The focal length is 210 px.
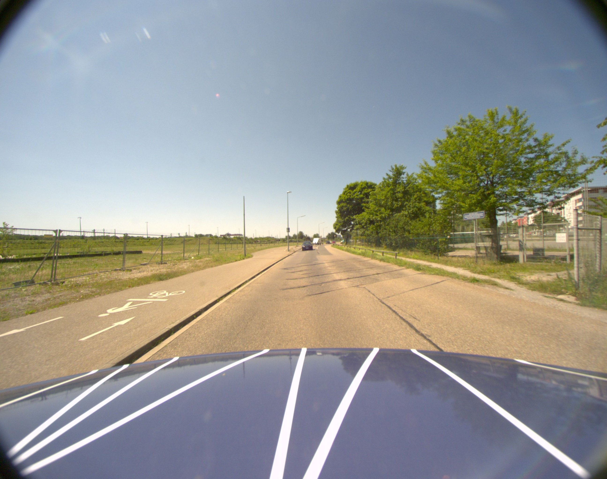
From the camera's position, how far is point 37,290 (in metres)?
7.34

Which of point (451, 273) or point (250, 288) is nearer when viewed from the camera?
point (250, 288)

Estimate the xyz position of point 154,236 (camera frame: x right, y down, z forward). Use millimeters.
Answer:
(-9756, -326, 13889)

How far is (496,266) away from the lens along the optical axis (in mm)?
11109

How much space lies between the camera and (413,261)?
15000 mm

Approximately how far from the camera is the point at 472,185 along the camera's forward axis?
485 inches

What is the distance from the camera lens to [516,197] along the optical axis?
1239 cm

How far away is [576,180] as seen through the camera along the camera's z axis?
1100 centimetres

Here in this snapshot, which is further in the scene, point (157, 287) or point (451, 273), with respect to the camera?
point (451, 273)

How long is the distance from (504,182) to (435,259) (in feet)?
19.9

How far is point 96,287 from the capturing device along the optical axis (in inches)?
302

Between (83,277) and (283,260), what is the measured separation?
1172cm

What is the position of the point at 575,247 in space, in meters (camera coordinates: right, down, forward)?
(6.30, 0.14, 4.96)

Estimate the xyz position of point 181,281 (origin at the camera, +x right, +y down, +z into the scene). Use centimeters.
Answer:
(-502, 160, 866)

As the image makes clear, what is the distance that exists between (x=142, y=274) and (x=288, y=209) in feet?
72.3

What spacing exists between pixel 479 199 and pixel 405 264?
543 centimetres

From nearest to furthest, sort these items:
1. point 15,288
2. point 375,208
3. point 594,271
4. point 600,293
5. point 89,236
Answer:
point 600,293 → point 594,271 → point 15,288 → point 89,236 → point 375,208

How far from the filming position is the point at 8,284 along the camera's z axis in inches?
357

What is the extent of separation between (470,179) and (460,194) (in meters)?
0.94

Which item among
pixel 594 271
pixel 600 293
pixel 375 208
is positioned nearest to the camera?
pixel 600 293

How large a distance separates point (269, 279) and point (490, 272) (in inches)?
376

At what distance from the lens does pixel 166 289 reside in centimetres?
717

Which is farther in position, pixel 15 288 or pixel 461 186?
pixel 461 186
